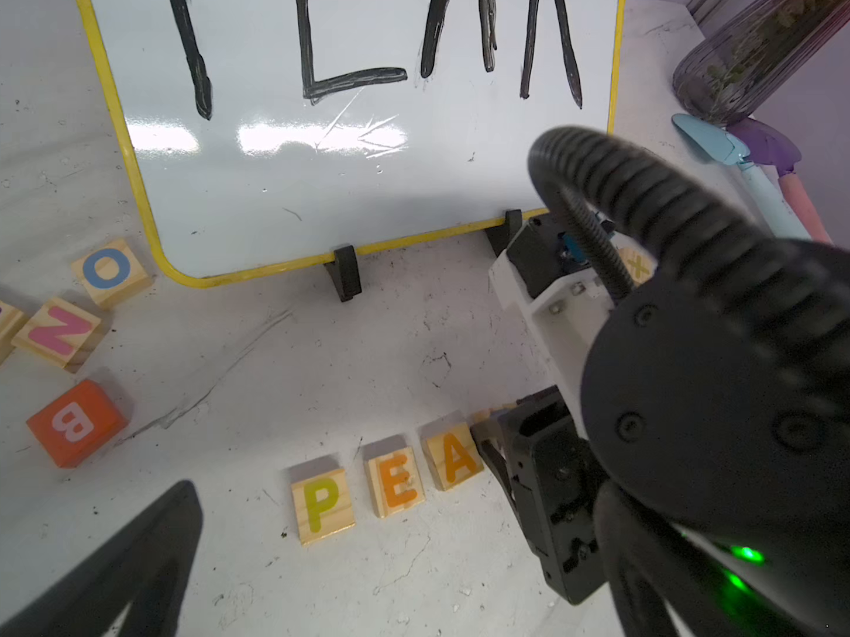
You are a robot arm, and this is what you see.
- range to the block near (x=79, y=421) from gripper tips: 0.20 metres
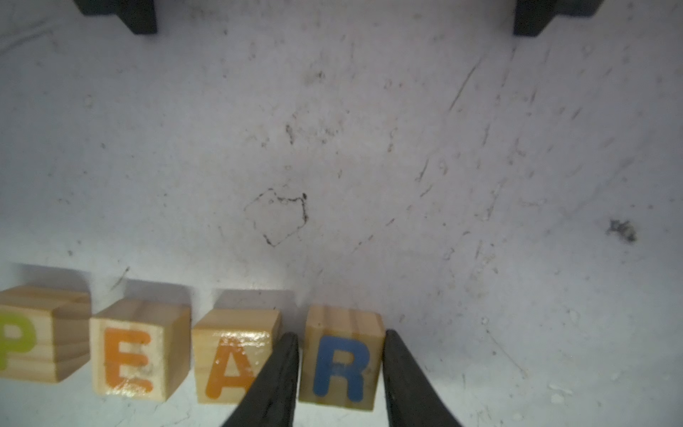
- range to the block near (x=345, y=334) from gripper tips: 0.01 metres
